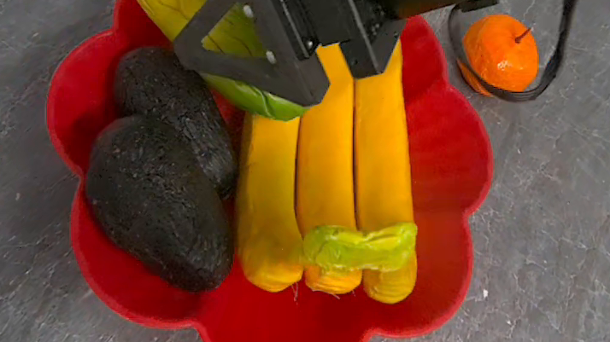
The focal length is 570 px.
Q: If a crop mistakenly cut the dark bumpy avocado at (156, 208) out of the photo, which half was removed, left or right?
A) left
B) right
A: A
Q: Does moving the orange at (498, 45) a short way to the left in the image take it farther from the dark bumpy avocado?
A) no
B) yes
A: A
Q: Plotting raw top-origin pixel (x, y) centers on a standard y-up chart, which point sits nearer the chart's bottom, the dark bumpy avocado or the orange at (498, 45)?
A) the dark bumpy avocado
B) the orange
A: B
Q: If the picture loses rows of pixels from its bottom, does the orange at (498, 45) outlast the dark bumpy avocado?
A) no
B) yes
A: B
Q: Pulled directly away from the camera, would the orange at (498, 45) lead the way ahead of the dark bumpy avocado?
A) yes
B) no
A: A
